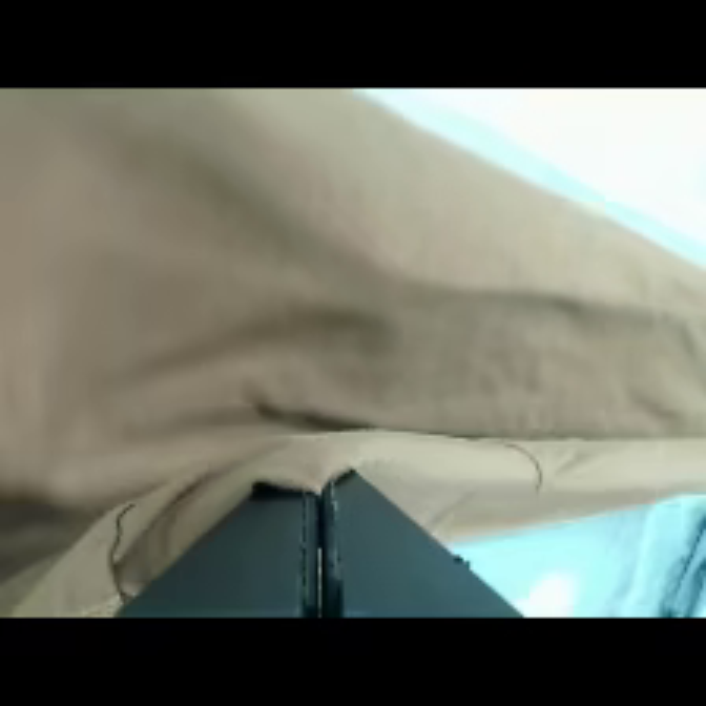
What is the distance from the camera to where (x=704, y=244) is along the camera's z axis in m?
0.490

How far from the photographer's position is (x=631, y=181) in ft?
1.355

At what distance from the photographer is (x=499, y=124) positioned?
1.081ft

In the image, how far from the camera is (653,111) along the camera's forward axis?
405 millimetres

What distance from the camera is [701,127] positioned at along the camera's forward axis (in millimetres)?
443

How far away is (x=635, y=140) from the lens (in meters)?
0.403

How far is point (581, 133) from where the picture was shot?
1.215ft

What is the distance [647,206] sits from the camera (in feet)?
1.417

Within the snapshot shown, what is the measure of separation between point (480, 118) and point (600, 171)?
104 millimetres

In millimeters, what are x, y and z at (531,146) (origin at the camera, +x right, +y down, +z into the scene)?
(93, -101, 348)

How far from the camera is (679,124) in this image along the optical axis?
42.7 cm

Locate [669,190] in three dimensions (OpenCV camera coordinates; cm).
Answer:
(20.0, -10.2, 44.3)

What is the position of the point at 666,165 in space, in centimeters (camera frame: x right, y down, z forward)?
(19.2, -11.4, 43.2)
